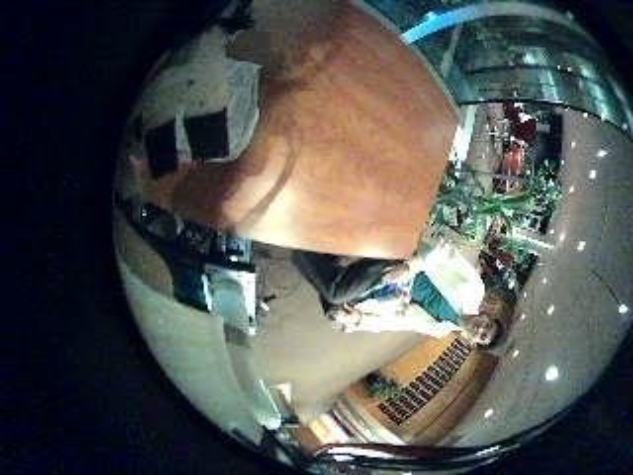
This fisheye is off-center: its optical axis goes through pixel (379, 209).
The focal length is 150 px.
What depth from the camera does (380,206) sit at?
1.251ft

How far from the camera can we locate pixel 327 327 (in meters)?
1.349

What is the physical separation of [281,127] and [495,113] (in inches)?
173.53

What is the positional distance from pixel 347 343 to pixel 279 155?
249.3 cm

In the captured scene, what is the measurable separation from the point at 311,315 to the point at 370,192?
153.3 centimetres

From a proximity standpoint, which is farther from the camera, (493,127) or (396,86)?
(493,127)

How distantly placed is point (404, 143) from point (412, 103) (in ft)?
0.404

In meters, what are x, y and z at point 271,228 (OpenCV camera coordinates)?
(-0.199, 0.036, 0.236)

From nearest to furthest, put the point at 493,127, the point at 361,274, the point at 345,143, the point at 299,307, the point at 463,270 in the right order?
the point at 345,143, the point at 361,274, the point at 463,270, the point at 299,307, the point at 493,127

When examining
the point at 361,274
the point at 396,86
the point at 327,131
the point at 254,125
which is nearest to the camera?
the point at 254,125

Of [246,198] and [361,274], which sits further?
[361,274]

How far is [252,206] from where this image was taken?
0.677ft

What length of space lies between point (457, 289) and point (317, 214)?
0.826 meters

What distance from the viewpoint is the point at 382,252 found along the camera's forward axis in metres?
0.429

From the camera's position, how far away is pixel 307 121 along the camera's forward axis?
22.8 centimetres

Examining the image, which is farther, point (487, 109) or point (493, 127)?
point (493, 127)

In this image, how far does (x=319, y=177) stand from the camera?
27.0 cm

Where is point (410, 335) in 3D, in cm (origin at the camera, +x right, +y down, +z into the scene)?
(77.4, 319.7, 299.3)

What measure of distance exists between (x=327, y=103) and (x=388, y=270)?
0.734m

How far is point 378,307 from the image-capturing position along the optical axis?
672mm

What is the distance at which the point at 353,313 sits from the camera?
0.642 metres

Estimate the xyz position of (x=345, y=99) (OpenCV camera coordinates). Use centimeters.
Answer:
(-7.0, -22.2, 25.5)

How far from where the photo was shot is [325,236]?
0.307 m
